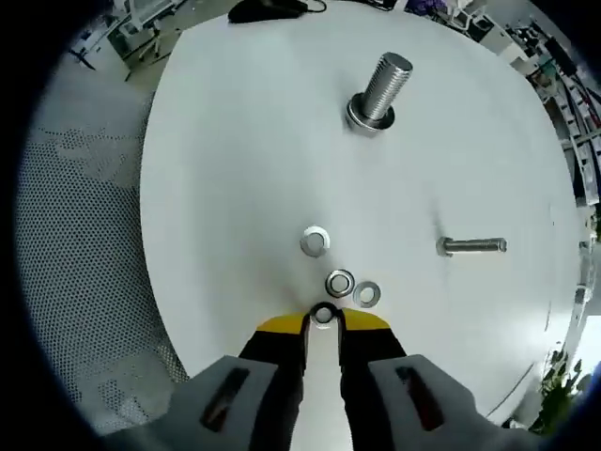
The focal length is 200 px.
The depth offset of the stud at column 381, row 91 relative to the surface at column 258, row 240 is -0.036 m.
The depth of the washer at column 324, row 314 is 0.121 m.
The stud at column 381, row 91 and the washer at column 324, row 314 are 0.143 m apart.
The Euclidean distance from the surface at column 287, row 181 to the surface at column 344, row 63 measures 0.133 m.
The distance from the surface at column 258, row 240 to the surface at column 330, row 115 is 0.106 m.
